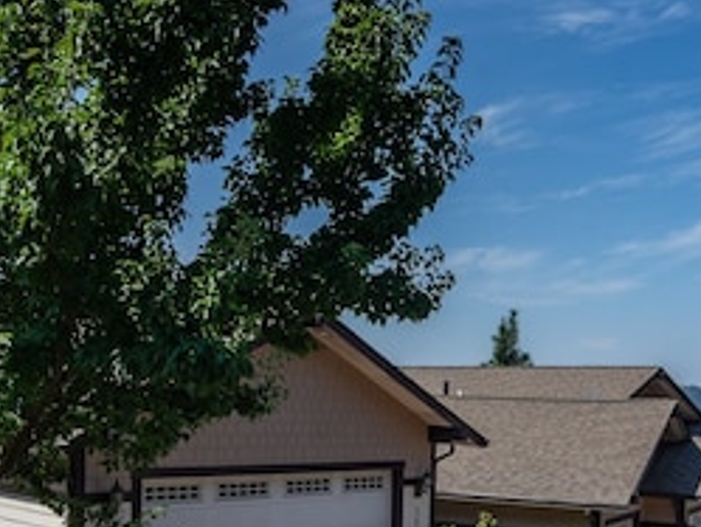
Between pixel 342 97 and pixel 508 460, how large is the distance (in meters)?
16.9

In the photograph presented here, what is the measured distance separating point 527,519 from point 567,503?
1.49 metres

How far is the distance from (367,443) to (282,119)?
9.96m

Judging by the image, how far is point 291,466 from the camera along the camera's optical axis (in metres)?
17.9

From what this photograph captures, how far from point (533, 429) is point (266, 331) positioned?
17.9 meters

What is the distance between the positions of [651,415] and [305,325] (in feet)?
58.3

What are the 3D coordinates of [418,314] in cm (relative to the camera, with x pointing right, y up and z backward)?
(60, -45, -1019)

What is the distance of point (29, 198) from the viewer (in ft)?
26.3

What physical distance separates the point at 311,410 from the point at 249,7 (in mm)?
9419

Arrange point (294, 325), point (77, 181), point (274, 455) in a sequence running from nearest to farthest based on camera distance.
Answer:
point (77, 181), point (294, 325), point (274, 455)

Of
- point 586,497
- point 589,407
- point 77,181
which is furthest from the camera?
point 589,407

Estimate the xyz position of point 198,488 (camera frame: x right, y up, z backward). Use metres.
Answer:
(-2.16, -3.23, -16.81)

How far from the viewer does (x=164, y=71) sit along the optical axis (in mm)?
9354

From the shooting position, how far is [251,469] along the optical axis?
1733cm

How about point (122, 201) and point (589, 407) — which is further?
point (589, 407)

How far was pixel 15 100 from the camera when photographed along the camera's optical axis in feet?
27.4

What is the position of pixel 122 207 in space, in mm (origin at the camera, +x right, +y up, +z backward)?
(-1657, 405, -8741)

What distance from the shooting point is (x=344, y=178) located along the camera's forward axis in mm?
10253

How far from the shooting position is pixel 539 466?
24832 mm

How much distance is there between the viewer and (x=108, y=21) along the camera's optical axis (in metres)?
8.63

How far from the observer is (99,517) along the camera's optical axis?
11682 mm

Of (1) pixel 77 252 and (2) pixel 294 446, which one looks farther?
(2) pixel 294 446

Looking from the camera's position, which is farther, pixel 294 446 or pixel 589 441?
pixel 589 441
